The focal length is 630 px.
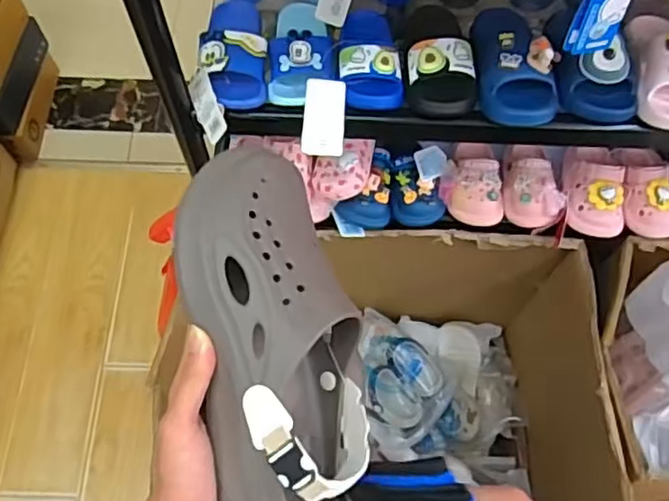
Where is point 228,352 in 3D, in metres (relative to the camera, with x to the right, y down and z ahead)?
(-0.069, 0.067, 0.413)

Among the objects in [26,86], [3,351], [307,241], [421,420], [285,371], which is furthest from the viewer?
[26,86]

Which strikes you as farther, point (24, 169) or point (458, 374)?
point (24, 169)

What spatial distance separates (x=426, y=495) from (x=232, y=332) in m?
0.164

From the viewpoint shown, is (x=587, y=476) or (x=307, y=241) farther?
(x=587, y=476)

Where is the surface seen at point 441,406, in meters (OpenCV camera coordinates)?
(0.209, 0.306, 1.241)

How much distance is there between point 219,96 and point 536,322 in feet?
2.466

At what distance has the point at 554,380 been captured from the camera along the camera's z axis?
1010 millimetres

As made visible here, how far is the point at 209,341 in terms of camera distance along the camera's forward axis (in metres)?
0.417

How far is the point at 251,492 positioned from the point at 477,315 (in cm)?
102.5

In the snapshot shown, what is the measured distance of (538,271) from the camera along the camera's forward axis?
124.5cm

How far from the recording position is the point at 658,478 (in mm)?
834

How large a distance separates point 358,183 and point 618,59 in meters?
0.370

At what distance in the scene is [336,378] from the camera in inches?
18.62

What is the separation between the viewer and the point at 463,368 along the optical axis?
134.3 centimetres

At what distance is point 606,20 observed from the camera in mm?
585

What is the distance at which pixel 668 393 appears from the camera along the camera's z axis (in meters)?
0.959

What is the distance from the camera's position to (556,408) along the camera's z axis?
981 millimetres

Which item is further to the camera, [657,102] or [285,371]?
[657,102]

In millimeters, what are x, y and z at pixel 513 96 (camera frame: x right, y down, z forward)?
(216, -186, 767)

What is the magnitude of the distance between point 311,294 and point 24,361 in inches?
57.18

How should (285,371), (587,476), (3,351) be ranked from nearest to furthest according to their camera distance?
(285,371) < (587,476) < (3,351)

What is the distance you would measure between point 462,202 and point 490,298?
1.330ft
